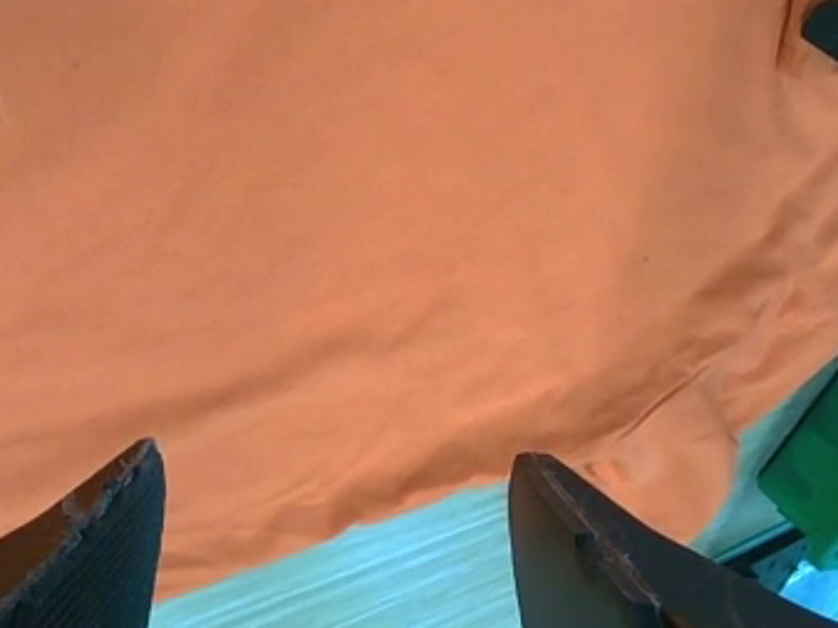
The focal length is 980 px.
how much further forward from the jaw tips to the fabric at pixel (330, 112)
5 inches along the approach axis.

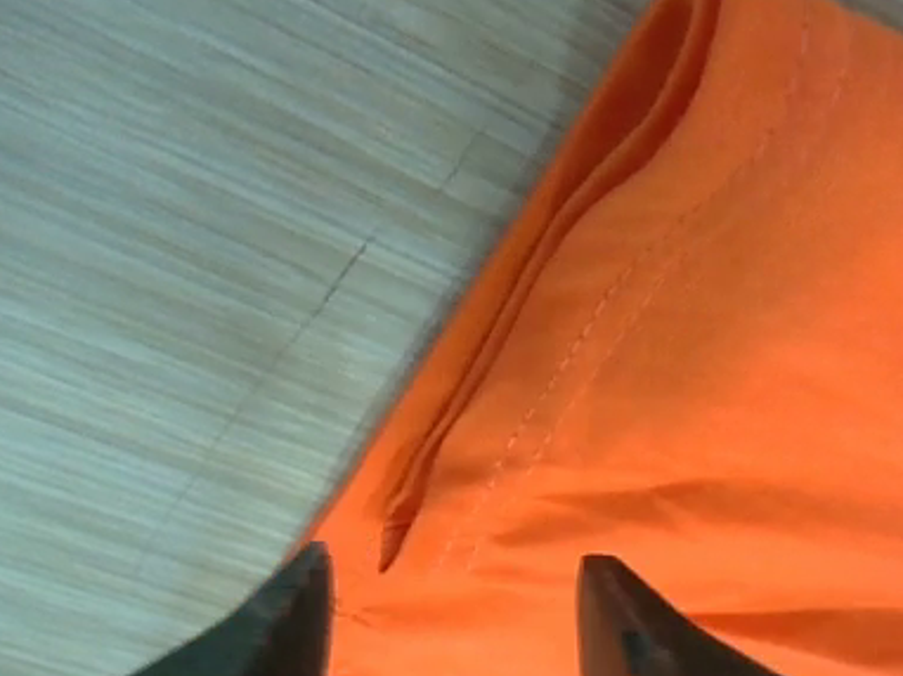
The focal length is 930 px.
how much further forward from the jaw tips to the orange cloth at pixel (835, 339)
1 inch along the approach axis.

